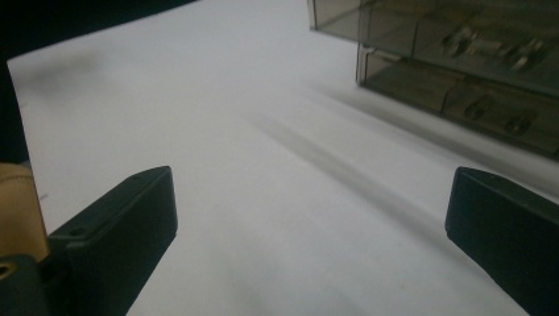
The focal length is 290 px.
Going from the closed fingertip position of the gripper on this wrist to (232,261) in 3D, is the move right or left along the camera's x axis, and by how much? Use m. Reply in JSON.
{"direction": "left", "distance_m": 0.034}

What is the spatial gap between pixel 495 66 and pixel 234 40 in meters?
0.348

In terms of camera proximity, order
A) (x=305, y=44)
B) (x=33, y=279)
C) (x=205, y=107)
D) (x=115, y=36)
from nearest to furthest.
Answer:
1. (x=33, y=279)
2. (x=205, y=107)
3. (x=305, y=44)
4. (x=115, y=36)

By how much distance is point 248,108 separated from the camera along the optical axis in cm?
26.2

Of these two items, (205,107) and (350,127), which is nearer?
(350,127)

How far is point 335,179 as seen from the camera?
18.6 cm

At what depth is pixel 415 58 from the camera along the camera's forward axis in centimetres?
14.8

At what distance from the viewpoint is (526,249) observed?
0.216 ft

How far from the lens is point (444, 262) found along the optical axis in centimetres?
13.7

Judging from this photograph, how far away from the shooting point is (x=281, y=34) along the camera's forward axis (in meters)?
0.391

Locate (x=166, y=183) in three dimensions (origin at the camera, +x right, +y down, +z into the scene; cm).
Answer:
(-3.3, 0.8, 8.3)

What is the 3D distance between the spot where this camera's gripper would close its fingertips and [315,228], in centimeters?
6.0

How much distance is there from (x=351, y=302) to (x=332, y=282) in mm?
12

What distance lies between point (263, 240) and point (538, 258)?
0.120 m

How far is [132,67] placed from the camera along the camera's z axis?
1.238 ft

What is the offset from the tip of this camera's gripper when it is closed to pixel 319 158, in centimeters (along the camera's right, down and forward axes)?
(2.0, -0.6, 9.0)

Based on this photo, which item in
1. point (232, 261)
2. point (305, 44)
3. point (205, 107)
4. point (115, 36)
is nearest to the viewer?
point (232, 261)

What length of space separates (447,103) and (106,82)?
1.214ft

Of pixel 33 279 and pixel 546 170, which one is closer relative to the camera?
pixel 33 279

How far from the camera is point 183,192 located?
0.640 feet

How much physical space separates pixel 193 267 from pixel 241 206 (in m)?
0.045

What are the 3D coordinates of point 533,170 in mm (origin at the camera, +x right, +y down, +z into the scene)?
(151, 8, 169)

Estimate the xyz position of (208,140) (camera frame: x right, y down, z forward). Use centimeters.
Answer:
(-5.7, -1.4, 23.5)

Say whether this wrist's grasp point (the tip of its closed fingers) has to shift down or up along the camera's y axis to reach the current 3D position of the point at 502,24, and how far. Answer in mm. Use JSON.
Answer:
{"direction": "up", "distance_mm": 60}

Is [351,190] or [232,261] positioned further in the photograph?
[351,190]

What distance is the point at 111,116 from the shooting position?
287 mm

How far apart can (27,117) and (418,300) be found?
398 millimetres
